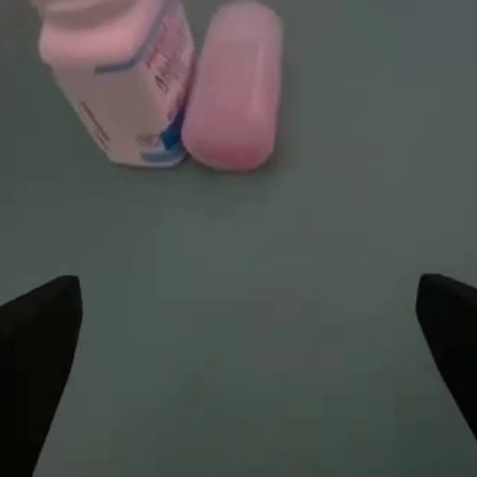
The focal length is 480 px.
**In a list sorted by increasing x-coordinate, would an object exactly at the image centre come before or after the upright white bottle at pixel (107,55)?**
after

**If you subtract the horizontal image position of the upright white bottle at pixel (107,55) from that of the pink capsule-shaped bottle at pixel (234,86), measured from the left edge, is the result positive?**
yes

